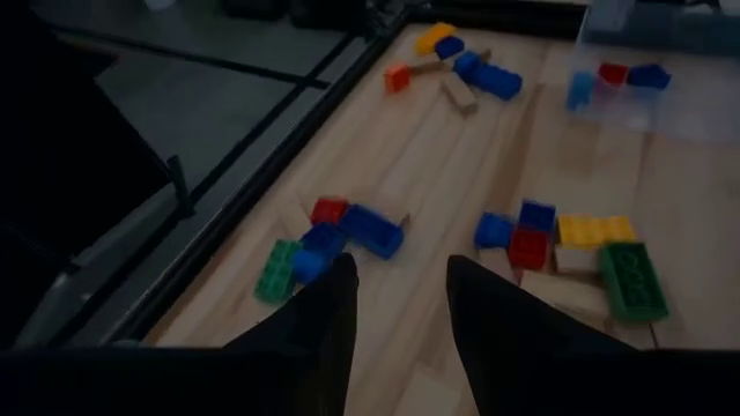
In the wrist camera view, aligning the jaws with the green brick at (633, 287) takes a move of 19.6 centimetres to the right and 10.2 centimetres down.
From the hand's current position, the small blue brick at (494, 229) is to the right.
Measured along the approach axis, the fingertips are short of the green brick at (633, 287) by 16.1 centimetres.
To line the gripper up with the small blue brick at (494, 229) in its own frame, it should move 10.7 centimetres to the right and 8.5 centimetres down.
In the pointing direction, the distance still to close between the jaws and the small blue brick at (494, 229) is 24.0 centimetres.
